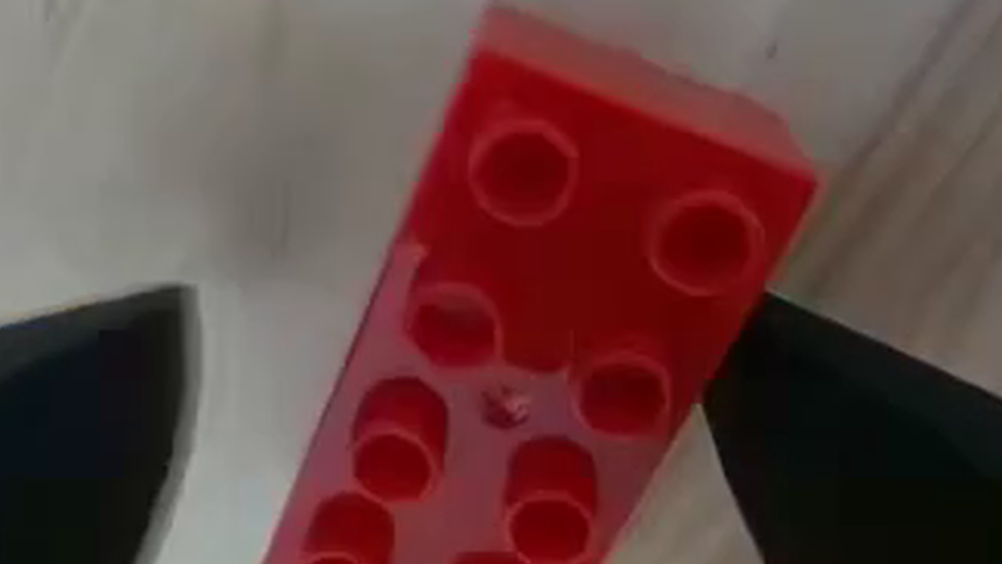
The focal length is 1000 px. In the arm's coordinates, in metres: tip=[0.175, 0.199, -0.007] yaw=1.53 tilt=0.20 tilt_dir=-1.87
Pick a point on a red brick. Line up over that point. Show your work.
Red brick: at (547, 365)
Spot straight below the gripper: (448, 328)
Offset right in the picture ~ 0.011 m
Offset up in the picture ~ 0.004 m
Picture right, in the arm's axes = (cos(yaw), sin(yaw)) = (cos(1.53), sin(1.53)) = (0.041, 0.999)
Picture up, in the arm's axes = (-sin(yaw), cos(yaw)) = (-0.999, 0.041)
Move = offset right * picture right + offset up * picture up = 0.011 * (0.041, 0.999) + 0.004 * (-0.999, 0.041) = (-0.004, 0.011) m
Target = tip + move = (0.175, 0.199) + (-0.004, 0.011) = (0.171, 0.210) m
Distance to move = sqrt((-0.004)**2 + 0.011**2) = 0.012 m
Lined up already (within 0.02 m)? 0.012 < 0.02, so yes
